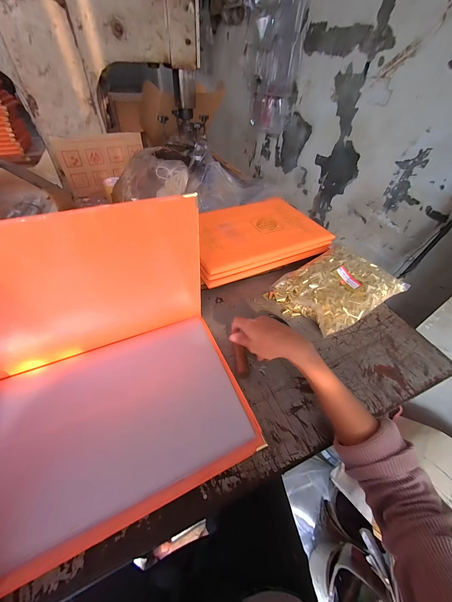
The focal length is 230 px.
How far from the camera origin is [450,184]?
2.415 feet

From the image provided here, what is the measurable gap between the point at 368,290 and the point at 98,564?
0.561 meters

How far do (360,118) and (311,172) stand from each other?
0.337 meters

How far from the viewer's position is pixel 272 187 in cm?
159.5

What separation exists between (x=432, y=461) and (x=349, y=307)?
0.514 m

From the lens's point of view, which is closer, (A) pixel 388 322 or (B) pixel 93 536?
(B) pixel 93 536

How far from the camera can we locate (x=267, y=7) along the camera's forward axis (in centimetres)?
109.5

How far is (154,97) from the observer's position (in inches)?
32.54

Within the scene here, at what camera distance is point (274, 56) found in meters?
1.181

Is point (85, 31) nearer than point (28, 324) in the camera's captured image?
No

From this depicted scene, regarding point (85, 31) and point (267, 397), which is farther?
point (85, 31)

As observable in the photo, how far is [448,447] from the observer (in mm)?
595

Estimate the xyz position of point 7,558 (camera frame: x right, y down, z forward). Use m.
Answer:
(-0.215, 0.254, 0.225)

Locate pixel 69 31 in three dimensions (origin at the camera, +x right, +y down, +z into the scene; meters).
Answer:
(-0.363, -0.621, 0.545)

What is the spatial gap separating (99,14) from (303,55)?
3.423 ft

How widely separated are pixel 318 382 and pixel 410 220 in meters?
0.899

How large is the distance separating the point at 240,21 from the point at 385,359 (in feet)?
7.292

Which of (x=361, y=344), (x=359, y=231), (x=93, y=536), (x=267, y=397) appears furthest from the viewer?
(x=359, y=231)

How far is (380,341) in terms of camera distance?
43.8 centimetres

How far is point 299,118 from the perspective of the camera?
1.270 meters

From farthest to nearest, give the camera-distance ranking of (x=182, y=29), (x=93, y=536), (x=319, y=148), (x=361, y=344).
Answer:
(x=319, y=148) > (x=182, y=29) > (x=361, y=344) > (x=93, y=536)

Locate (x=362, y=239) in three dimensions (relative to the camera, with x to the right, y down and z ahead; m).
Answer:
(0.624, -0.277, 1.072)

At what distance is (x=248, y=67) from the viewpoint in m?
1.336
